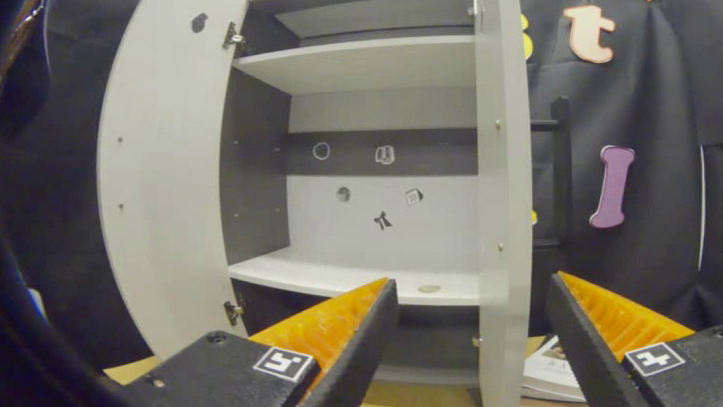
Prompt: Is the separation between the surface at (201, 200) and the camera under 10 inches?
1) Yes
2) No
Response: 2

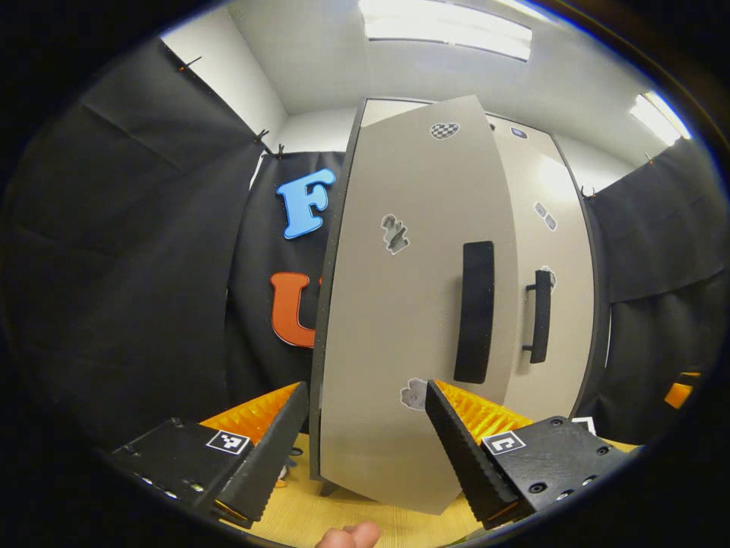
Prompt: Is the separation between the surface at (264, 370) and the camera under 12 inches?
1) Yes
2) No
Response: 2

